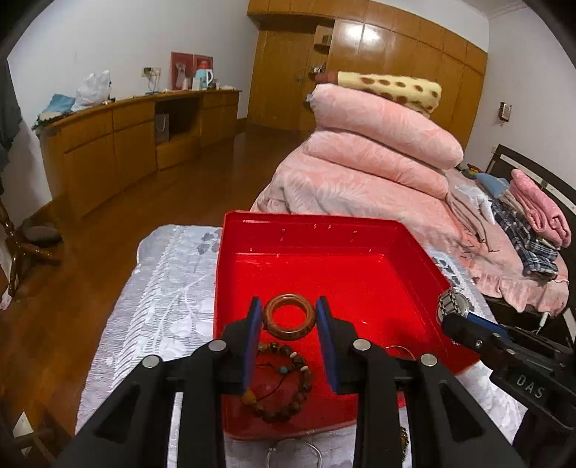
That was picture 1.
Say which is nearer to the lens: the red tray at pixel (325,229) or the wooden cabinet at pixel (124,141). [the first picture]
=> The red tray
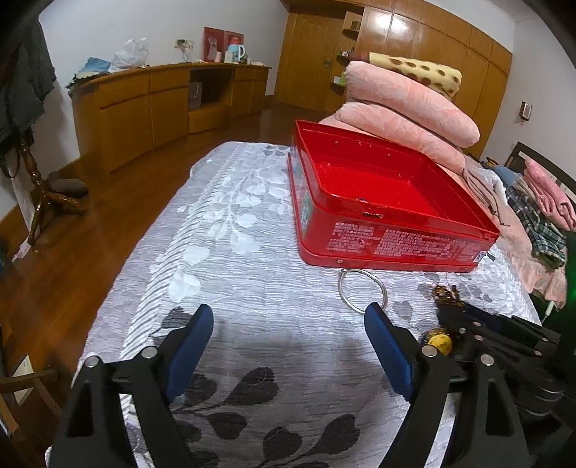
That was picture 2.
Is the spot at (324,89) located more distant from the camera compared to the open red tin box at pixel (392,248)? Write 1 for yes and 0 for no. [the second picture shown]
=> 1
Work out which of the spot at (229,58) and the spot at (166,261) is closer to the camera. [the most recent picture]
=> The spot at (166,261)
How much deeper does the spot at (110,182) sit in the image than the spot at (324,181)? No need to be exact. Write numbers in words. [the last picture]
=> Seventy-five centimetres
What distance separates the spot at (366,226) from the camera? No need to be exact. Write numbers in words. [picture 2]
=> Sixteen centimetres
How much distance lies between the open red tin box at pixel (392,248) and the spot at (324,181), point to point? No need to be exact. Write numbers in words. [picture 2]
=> Seventeen centimetres
